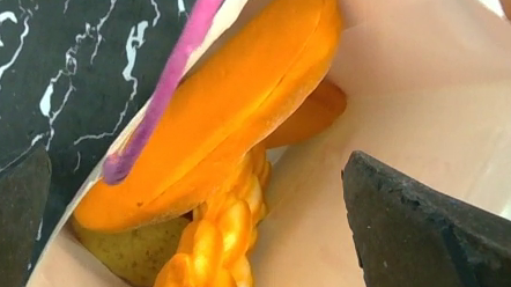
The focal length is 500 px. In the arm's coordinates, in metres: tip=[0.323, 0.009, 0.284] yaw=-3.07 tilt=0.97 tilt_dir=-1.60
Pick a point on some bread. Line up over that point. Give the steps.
Bread: pixel (193, 161)
Where the gripper would land: (167, 145)
Gap right in the picture ~ 0.014 m
Gap up in the picture ~ -0.009 m
Picture right, in the arm's axes = (cos(yaw), sin(yaw)) = (cos(-3.07), sin(-3.07)) = (-0.997, -0.072)
Picture up, in the arm's axes = (-sin(yaw), cos(yaw)) = (0.072, -0.997)
Move = gap right * picture right + gap up * picture up = 0.014 * (-0.997, -0.072) + (-0.009) * (0.072, -0.997) = (-0.015, 0.008) m
Target = tip + move = (0.323, 0.009) + (-0.015, 0.008) = (0.308, 0.017) m
Length of the move = sqrt((-0.015)**2 + 0.008**2) = 0.017 m
Lined up to begin with (within 0.02 m)? 0.017 < 0.02, so yes
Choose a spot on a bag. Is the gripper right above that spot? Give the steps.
Bag: pixel (436, 74)
Where the gripper would land: (167, 145)
Gap right in the picture ~ 0.131 m
Gap up in the picture ~ 0.036 m
Picture right, in the arm's axes = (cos(yaw), sin(yaw)) = (cos(-3.07), sin(-3.07)) = (-0.997, -0.072)
Picture up, in the arm's axes = (-sin(yaw), cos(yaw)) = (0.072, -0.997)
Move = gap right * picture right + gap up * picture up = 0.131 * (-0.997, -0.072) + 0.036 * (0.072, -0.997) = (-0.128, -0.045) m
Target = tip + move = (0.323, 0.009) + (-0.128, -0.045) = (0.195, -0.036) m
Length of the move = sqrt((-0.128)**2 + (-0.045)**2) = 0.136 m
Lined up (within 0.02 m)? 0.136 >= 0.02, so no
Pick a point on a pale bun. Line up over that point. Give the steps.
Pale bun: pixel (216, 116)
Where the gripper would land: (167, 145)
Gap right in the picture ~ 0.025 m
Gap up in the picture ~ 0.016 m
Picture right, in the arm's axes = (cos(yaw), sin(yaw)) = (cos(-3.07), sin(-3.07)) = (-0.997, -0.072)
Picture up, in the arm's axes = (-sin(yaw), cos(yaw)) = (0.072, -0.997)
Move = gap right * picture right + gap up * picture up = 0.025 * (-0.997, -0.072) + 0.016 * (0.072, -0.997) = (-0.024, -0.018) m
Target = tip + move = (0.323, 0.009) + (-0.024, -0.018) = (0.299, -0.009) m
Length of the move = sqrt((-0.024)**2 + (-0.018)**2) = 0.030 m
Lined up to begin with (within 0.02 m)? 0.030 >= 0.02, so no
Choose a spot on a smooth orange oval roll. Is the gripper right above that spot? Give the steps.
Smooth orange oval roll: pixel (245, 93)
Where the gripper would land: (167, 145)
Gap right in the picture ~ 0.040 m
Gap up in the picture ~ 0.028 m
Picture right, in the arm's axes = (cos(yaw), sin(yaw)) = (cos(-3.07), sin(-3.07)) = (-0.997, -0.072)
Picture up, in the arm's axes = (-sin(yaw), cos(yaw)) = (0.072, -0.997)
Move = gap right * picture right + gap up * picture up = 0.040 * (-0.997, -0.072) + 0.028 * (0.072, -0.997) = (-0.038, -0.031) m
Target = tip + move = (0.323, 0.009) + (-0.038, -0.031) = (0.285, -0.022) m
Length of the move = sqrt((-0.038)**2 + (-0.031)**2) = 0.049 m
Lined up (within 0.02 m)? 0.049 >= 0.02, so no
